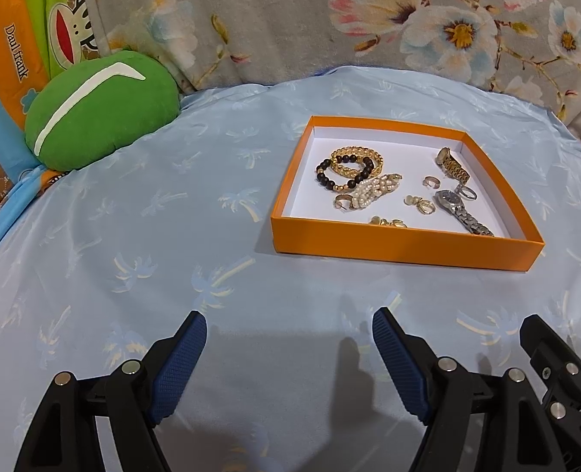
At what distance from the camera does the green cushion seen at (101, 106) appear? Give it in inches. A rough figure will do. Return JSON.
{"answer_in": 14}
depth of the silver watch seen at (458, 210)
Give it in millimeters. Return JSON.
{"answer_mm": 199}
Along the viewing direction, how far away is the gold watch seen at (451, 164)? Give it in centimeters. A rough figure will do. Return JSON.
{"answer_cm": 24}
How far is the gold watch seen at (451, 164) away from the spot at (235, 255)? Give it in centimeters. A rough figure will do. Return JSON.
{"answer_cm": 24}
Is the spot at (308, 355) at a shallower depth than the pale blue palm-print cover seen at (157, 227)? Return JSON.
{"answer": true}
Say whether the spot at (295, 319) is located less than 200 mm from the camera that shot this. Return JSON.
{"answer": true}
